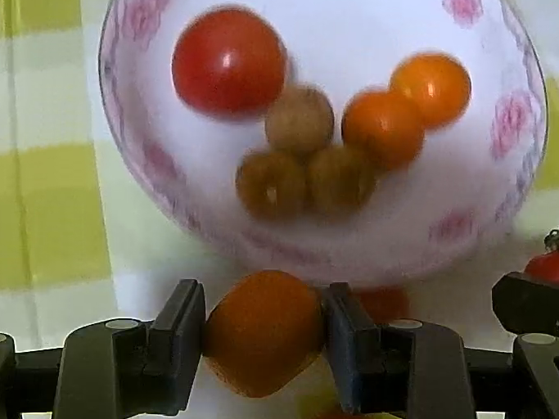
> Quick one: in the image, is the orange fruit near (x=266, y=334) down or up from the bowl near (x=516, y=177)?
Down.
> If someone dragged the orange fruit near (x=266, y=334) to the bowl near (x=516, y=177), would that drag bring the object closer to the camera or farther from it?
Farther.
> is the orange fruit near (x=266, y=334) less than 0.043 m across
Yes.
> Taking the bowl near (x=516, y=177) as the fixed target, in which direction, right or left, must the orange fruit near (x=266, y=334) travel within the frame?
Right.
